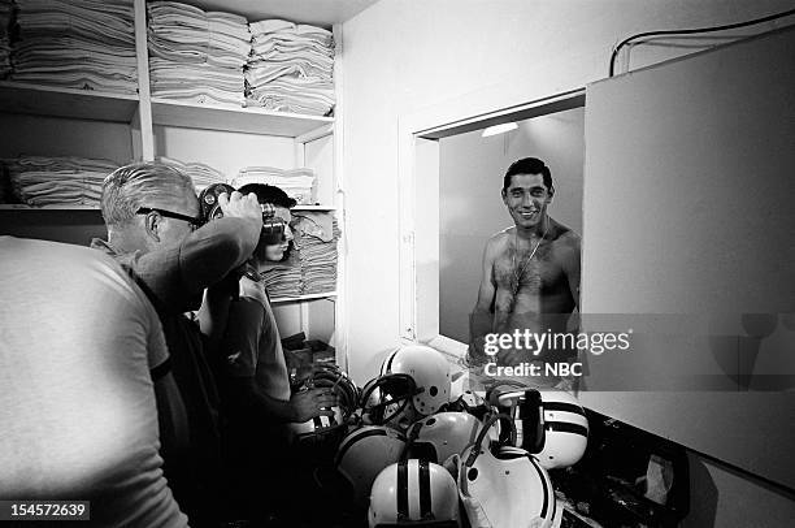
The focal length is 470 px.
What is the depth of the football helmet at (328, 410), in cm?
162.9
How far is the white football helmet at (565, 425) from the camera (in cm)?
122.1
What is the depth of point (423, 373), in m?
1.579
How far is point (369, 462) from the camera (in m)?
1.344
